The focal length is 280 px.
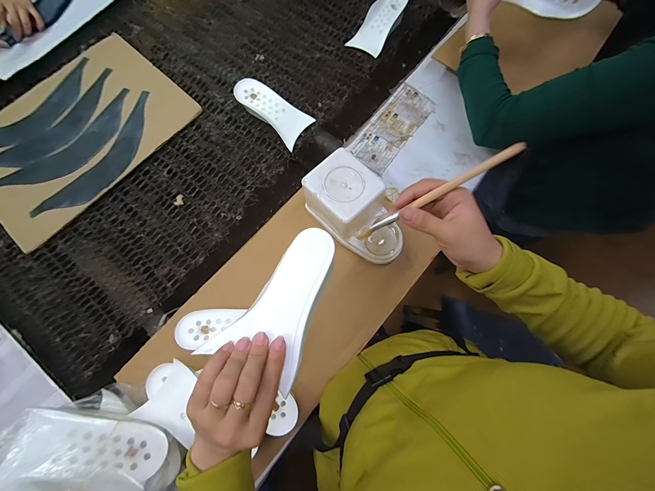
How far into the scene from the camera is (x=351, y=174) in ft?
1.515

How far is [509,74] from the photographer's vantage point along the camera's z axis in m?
0.713

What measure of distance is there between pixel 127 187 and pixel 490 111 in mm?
753

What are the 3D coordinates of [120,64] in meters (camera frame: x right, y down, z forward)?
(-0.504, -0.441, 0.680)

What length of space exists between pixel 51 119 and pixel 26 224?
267 mm

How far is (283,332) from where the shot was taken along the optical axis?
10.72 inches

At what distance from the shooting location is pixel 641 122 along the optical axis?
419 mm

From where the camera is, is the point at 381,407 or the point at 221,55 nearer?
the point at 381,407

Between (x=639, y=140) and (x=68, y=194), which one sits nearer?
(x=639, y=140)

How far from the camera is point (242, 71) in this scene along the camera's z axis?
26.93 inches

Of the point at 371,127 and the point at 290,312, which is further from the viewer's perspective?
the point at 371,127

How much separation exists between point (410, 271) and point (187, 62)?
735 millimetres

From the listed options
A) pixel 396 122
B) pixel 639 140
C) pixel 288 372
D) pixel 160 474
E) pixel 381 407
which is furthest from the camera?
pixel 396 122

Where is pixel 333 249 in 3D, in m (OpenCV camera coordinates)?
(0.006, 0.005, 0.311)

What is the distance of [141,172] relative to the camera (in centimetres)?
63.6

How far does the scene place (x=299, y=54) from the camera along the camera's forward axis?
2.305 feet

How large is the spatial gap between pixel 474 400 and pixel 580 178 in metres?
0.570

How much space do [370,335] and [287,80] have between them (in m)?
0.615

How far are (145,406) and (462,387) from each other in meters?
0.431

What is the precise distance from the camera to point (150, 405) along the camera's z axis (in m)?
0.411

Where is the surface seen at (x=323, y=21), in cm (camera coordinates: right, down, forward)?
(-1.0, -59.5, 74.2)

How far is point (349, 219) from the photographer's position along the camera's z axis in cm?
43.7

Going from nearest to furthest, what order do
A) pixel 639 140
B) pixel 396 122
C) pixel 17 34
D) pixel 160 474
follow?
1. pixel 160 474
2. pixel 639 140
3. pixel 396 122
4. pixel 17 34
